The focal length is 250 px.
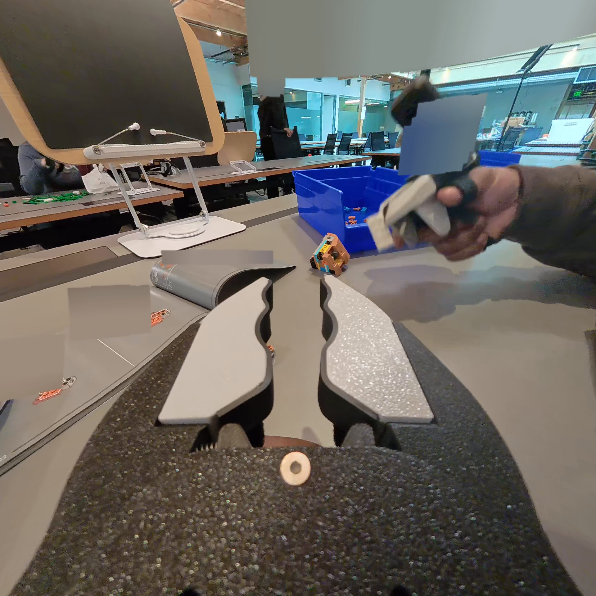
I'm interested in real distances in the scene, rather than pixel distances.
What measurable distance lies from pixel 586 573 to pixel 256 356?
7.51 inches

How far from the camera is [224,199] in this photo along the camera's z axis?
232.8cm

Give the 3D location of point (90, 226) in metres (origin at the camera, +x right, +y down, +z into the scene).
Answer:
(-1.247, -0.429, 1.500)

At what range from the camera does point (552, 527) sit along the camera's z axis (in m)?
0.132

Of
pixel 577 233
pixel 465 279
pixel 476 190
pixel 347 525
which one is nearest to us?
pixel 347 525

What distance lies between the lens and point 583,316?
278mm

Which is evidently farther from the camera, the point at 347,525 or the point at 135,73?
the point at 135,73

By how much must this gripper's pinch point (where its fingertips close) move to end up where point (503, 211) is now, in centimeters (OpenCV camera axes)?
(22.8, -8.7, 13.2)

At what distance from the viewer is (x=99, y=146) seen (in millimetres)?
410

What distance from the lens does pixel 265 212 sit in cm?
68.0

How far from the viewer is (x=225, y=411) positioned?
0.064 metres

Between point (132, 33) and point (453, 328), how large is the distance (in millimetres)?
691

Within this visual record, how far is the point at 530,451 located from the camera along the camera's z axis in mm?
164

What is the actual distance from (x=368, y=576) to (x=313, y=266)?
363 millimetres

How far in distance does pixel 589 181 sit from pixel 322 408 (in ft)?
1.237

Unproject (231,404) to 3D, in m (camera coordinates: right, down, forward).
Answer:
(-0.018, 0.028, 0.066)

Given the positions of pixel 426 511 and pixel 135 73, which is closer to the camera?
pixel 426 511

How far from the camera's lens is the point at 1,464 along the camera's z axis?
0.160m

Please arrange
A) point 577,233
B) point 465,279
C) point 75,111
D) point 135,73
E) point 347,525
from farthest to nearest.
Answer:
point 135,73
point 75,111
point 465,279
point 577,233
point 347,525

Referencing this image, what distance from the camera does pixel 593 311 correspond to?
0.935 feet

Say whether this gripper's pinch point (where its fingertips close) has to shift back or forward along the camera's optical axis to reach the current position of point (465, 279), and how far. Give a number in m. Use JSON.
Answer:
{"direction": "forward", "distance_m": 0.208}

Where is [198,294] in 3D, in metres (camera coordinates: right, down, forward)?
(-0.114, -0.004, 0.288)

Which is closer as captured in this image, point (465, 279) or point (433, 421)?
point (433, 421)

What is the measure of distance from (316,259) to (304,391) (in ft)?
0.696

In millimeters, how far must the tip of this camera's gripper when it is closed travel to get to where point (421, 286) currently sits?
257

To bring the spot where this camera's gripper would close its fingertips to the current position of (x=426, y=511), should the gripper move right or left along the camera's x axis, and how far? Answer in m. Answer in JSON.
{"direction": "right", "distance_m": 0.023}
